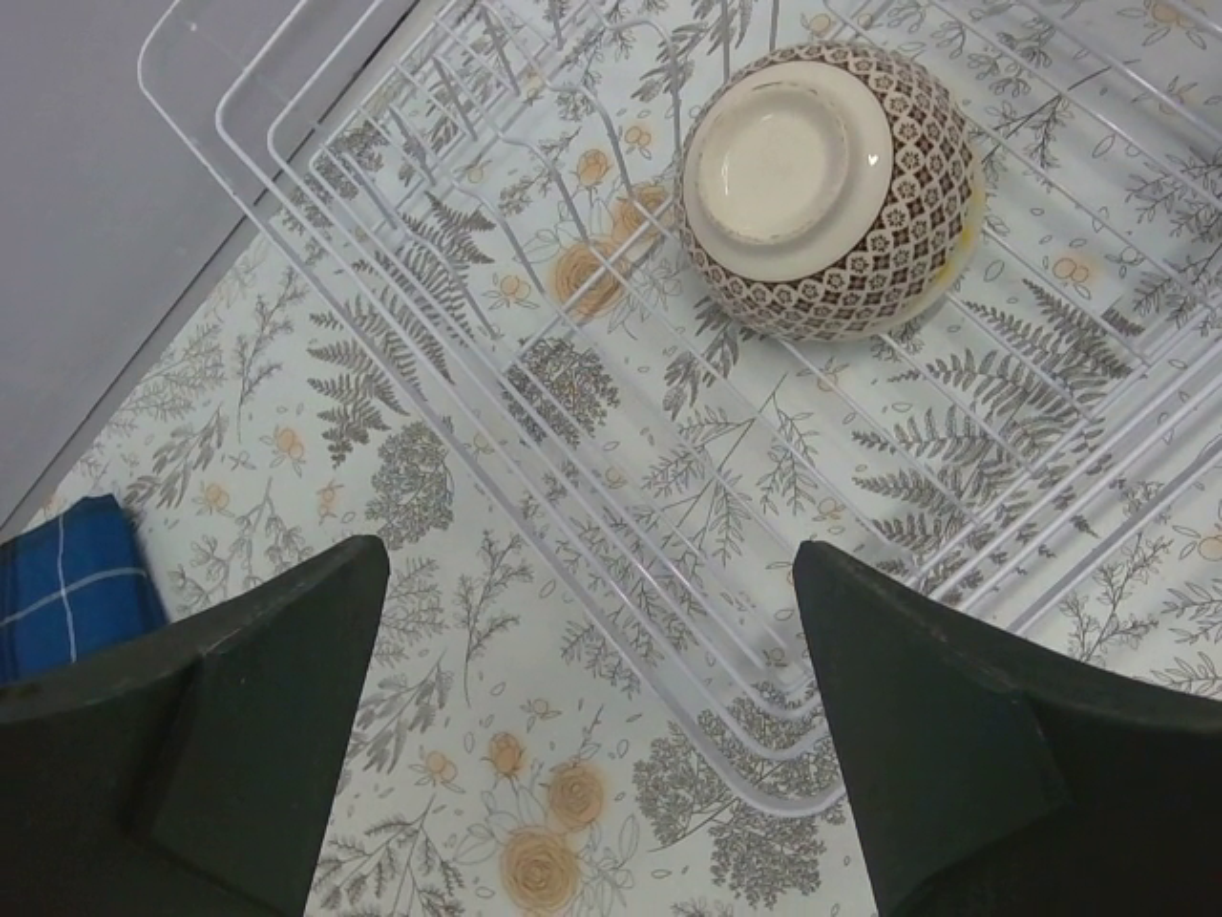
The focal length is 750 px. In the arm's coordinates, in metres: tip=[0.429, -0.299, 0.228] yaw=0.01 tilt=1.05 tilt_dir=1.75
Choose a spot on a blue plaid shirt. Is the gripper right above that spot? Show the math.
Blue plaid shirt: pixel (79, 593)
Where the gripper would land: (718, 569)
Offset right in the picture ≈ -0.353 m
Offset up in the picture ≈ -0.014 m
Picture right, in the arm's axes = (cos(yaw), sin(yaw)) = (cos(0.01), sin(0.01)) = (1.000, 0.010)
Picture up, in the arm's axes = (-sin(yaw), cos(yaw)) = (-0.010, 1.000)
Move = offset right × picture right + offset up × picture up = -0.353 × (1.000, 0.010) + (-0.014) × (-0.010, 1.000) = (-0.353, -0.018) m
New position = tip + move = (0.429, -0.299) + (-0.353, -0.018) = (0.076, -0.317) m
Distance to move = √((-0.353)² + (-0.018)²) = 0.353 m
Lined up (within 0.02 m)? 0.353 ≥ 0.02, so no
